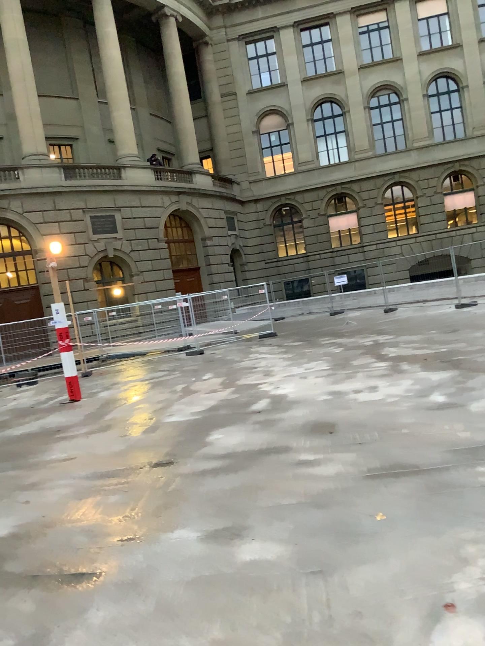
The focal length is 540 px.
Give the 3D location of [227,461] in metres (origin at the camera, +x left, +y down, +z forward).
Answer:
(0.13, 1.31, 4.80)

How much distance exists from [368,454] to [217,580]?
2039 mm

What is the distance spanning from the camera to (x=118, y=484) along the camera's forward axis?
15.2 ft

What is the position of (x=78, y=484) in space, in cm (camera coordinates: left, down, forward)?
(146, 151, 478)

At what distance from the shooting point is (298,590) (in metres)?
2.55

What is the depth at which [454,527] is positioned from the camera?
2943 millimetres

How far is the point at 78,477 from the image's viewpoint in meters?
5.00

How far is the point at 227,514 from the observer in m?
3.58

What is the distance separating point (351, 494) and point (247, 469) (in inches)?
44.2

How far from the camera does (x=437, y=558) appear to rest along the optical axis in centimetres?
265

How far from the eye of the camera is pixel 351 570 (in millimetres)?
2643

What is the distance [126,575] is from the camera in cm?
298

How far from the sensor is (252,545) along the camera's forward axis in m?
3.08

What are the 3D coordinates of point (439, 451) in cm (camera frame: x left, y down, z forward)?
(-156, 107, 421)
